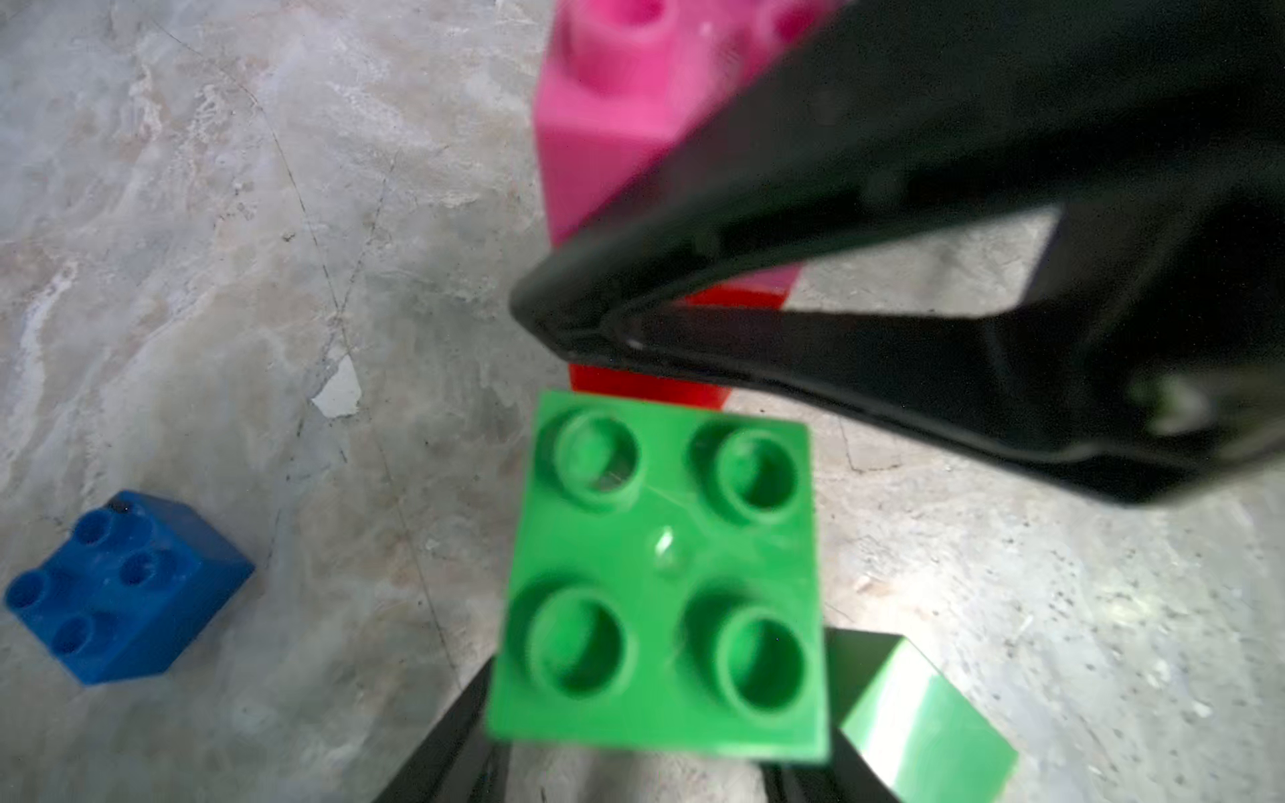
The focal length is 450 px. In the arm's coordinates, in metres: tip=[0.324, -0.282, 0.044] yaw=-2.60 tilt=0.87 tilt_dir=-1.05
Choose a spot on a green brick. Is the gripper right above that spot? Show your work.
Green brick: at (661, 577)
Going straight down, the gripper lands at: (634, 664)
Offset right in the image ≈ 0.001 m
Offset up in the image ≈ 0.013 m
Image right, in the arm's axes = (cos(yaw), sin(yaw)) = (cos(-2.60), sin(-2.60)) = (-0.857, -0.516)
Image up, in the arm's axes = (-sin(yaw), cos(yaw)) = (0.516, -0.857)
Move = offset right * image right + offset up * image up = 0.001 * (-0.857, -0.516) + 0.013 * (0.516, -0.857) = (0.006, -0.012) m
Goal = tip + move = (0.324, -0.282) + (0.006, -0.012) = (0.330, -0.294) m
Distance to move = sqrt(0.006^2 + (-0.012)^2) = 0.013 m
Lined up (within 0.02 m)? 0.013 < 0.02, so yes
